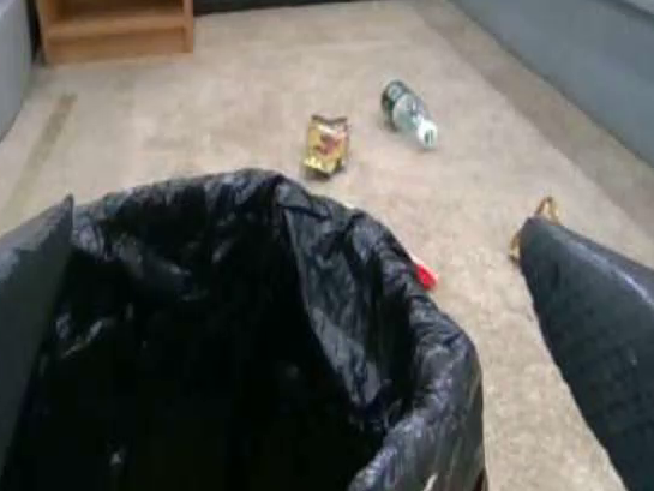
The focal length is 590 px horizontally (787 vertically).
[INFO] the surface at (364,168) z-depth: 1.064 metres
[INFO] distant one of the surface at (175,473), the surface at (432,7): the surface at (432,7)
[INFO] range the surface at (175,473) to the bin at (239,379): 0.078 metres
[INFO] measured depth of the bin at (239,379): 0.410 metres
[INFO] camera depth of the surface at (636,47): 1.050 metres
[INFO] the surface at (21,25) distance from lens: 1.298 metres
